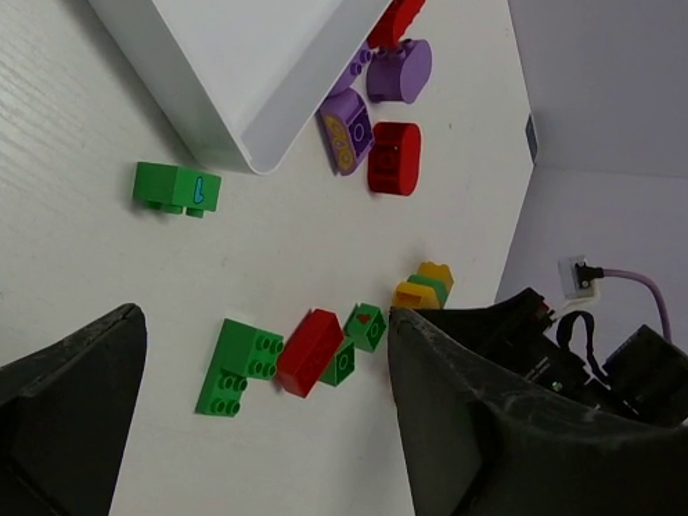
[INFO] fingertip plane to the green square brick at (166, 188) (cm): 11.5
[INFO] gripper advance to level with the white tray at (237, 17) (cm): 22.9
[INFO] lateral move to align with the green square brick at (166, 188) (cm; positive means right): -5.4
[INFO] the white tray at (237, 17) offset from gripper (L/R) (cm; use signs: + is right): -2.4
